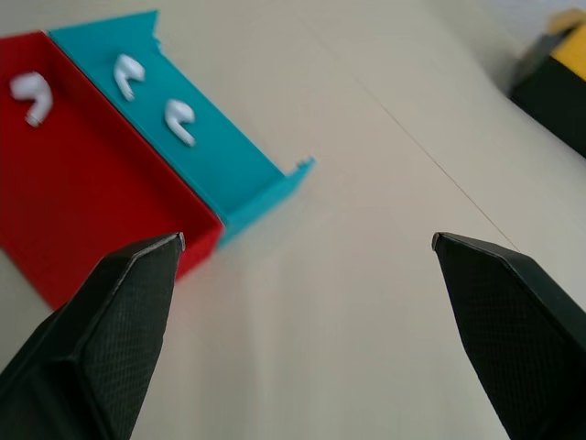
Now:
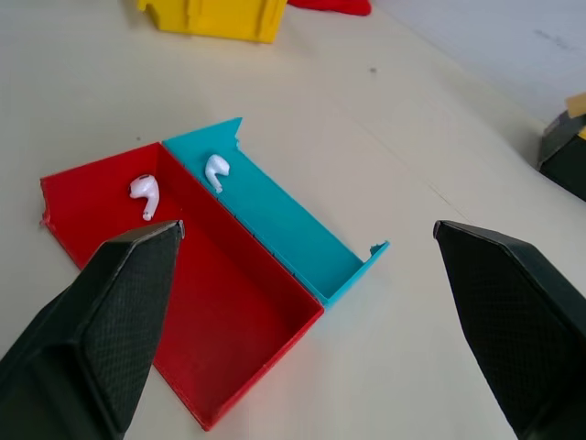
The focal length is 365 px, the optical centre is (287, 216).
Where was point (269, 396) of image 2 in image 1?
hidden
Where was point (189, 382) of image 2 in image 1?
hidden
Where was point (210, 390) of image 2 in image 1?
hidden
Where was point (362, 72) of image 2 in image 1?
out of view
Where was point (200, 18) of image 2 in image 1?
out of view
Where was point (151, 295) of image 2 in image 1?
on the gripper
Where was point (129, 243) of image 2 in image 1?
on the gripper
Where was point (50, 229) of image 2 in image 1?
out of view
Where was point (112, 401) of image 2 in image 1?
on the gripper
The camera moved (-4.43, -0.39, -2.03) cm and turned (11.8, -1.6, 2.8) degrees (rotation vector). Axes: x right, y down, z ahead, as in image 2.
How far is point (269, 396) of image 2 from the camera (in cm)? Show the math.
Same point in image 1: hidden, so can't triangulate
Estimated depth ≈ 18.7 cm
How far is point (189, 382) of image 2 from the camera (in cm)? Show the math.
Same point in image 1: hidden, so can't triangulate
Estimated depth ≈ 18.1 cm
